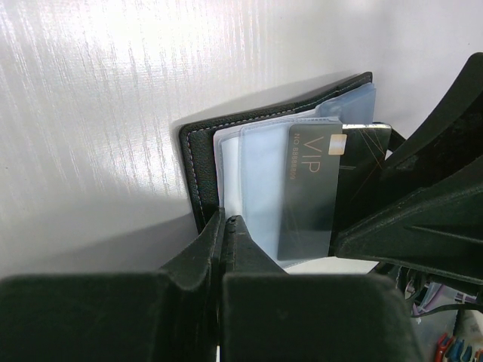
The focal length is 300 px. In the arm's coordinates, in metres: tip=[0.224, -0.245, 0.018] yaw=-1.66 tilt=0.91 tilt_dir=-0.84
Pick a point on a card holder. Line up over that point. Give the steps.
Card holder: at (195, 135)
Going straight down, the gripper lands at: (222, 217)
Gap right in the picture ≈ -0.017 m
Gap up in the picture ≈ 0.045 m
Picture right, in the arm's axes = (cos(yaw), sin(yaw)) = (cos(-1.66), sin(-1.66)) = (-0.089, -0.996)
Picture up, in the arm's axes = (-sin(yaw), cos(yaw)) = (0.996, -0.089)
Move = gap right × picture right + gap up × picture up = -0.017 × (-0.089, -0.996) + 0.045 × (0.996, -0.089) = (0.046, 0.013) m
Goal = tip + move = (0.224, -0.245) + (0.046, 0.013) = (0.270, -0.232) m
Distance to move = √(0.046² + 0.013²) = 0.048 m
Lined up before moving (within 0.02 m)? 0.048 ≥ 0.02, so no
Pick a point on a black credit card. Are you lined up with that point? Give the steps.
Black credit card: at (334, 161)
Going straight down, the gripper lands at: (222, 217)
Gap right in the picture ≈ 0.043 m
Gap up in the picture ≈ 0.029 m
Picture right, in the arm's axes = (cos(yaw), sin(yaw)) = (cos(-1.66), sin(-1.66)) = (-0.089, -0.996)
Picture up, in the arm's axes = (-sin(yaw), cos(yaw)) = (0.996, -0.089)
Move = gap right × picture right + gap up × picture up = 0.043 × (-0.089, -0.996) + 0.029 × (0.996, -0.089) = (0.025, -0.045) m
Goal = tip + move = (0.224, -0.245) + (0.025, -0.045) = (0.249, -0.290) m
Distance to move = √(0.025² + (-0.045)²) = 0.051 m
Lined up (within 0.02 m)? 0.051 ≥ 0.02, so no
